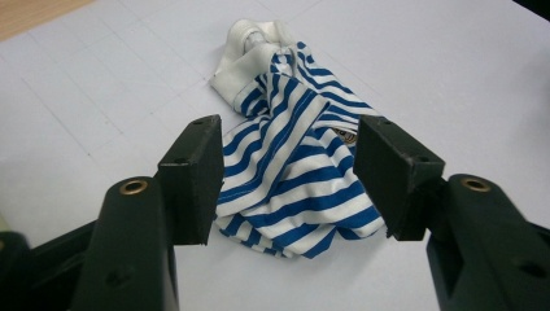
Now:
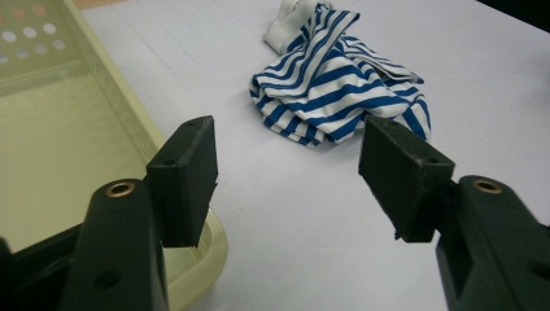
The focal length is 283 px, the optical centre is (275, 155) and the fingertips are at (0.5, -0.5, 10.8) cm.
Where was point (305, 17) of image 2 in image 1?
[260, 66]
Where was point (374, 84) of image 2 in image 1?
[352, 192]
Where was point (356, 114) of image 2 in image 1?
[329, 229]
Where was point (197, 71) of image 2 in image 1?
[129, 153]
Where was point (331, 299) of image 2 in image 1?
out of view
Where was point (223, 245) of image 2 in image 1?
out of view
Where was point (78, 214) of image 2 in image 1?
out of view
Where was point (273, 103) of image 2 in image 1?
[226, 217]
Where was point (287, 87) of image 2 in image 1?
[243, 190]
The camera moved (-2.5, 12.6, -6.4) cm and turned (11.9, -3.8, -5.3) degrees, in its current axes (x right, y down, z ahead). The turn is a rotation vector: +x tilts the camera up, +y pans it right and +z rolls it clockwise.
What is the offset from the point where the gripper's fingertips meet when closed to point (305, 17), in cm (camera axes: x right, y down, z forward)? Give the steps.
In image 1: (260, 66)
Lens distortion: small
Corrected for the turn = (260, 66) rotated by (-11.9, 3.8, 5.3) degrees = (284, 127)
Shift in y = 127 - 17 = 110 px
Pixels from centre = 127 - 155 = -28 px
Depth = (focal length * move down - pixels from centre * move ahead) / shift = (283 * 12.6 - (-28) * (-6.4)) / 110 = (3565.8 - 179.2) / 110 = 3386.6 / 110 = 30.8 cm
Right of the camera ~ 3.3 cm
Down from the camera ~ -15.2 cm
From the fingertips = (right, down, depth) - fingertips = (3.3, -15.2, 30.8) - (0.5, -0.5, 10.8) = (2.8, -14.7, 20.0) cm
Between the fingers? no
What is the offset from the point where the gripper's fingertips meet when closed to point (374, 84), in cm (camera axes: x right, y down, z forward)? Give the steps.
In image 1: (352, 192)
Lens distortion: small
Corrected for the turn = (352, 192) rotated by (-11.9, 3.8, 5.3) degrees = (370, 264)
Shift in y = 264 - 84 = 180 px
Pixels from centre = 264 - 155 = 109 px
Depth = (focal length * move down - pixels from centre * move ahead) / shift = (283 * 12.6 - 109 * (-6.4)) / 180 = (3565.8 - (-697.6)) / 180 = 4263.4 / 180 = 23.7 cm
Right of the camera = (x - centre x) * depth / focal length = (374 - 275) * 23.7 / 283 = 8.3 cm
Down from the camera = (y - centre y) * depth / focal length = (84 - 155) * 23.7 / 283 = -5.9 cm
From the fingertips = (right, down, depth) - fingertips = (8.3, -5.9, 23.7) - (0.5, -0.5, 10.8) = (7.8, -5.4, 12.9) cm
Between the fingers? no
